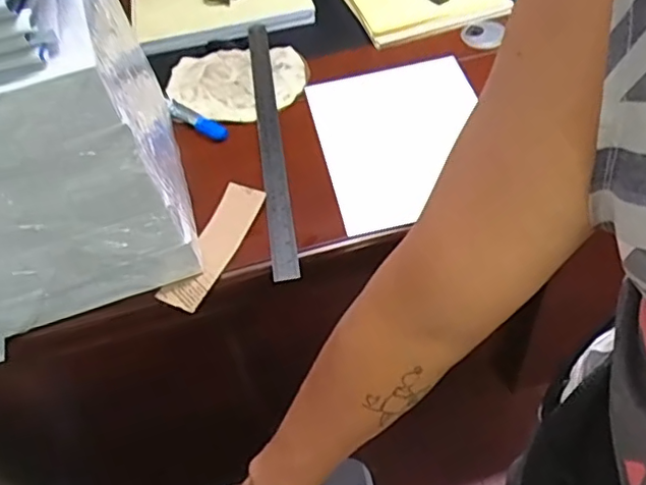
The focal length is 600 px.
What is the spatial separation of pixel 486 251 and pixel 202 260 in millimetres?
419

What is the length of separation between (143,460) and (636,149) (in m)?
1.137

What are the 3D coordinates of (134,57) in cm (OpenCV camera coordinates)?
(-27.6, -27.1, 89.3)

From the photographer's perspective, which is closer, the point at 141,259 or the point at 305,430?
the point at 305,430

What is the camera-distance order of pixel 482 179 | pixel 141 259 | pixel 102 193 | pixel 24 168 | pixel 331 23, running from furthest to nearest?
pixel 331 23 → pixel 141 259 → pixel 102 193 → pixel 24 168 → pixel 482 179

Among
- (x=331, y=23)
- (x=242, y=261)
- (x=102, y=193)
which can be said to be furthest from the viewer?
(x=331, y=23)

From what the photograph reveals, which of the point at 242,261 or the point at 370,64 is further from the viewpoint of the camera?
the point at 370,64

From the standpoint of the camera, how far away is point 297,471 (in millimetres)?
453

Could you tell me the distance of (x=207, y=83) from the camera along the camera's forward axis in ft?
2.728

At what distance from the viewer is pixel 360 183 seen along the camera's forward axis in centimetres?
92.7

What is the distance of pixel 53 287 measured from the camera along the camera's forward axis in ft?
1.962

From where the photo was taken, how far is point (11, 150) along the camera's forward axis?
46.4cm

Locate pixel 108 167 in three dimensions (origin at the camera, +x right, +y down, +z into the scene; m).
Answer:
(-0.180, -0.063, 0.513)

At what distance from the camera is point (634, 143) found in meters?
0.201

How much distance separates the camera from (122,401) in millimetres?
1048

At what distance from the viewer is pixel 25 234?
535 mm

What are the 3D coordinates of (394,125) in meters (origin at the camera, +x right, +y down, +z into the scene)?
(0.105, -0.171, 0.884)

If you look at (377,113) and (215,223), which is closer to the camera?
(215,223)

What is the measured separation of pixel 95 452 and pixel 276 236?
64.9 centimetres

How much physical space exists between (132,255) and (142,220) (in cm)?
4.6

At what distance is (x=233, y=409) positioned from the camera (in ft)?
3.987

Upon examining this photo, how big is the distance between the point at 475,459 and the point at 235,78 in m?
0.844

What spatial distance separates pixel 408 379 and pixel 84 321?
407 mm
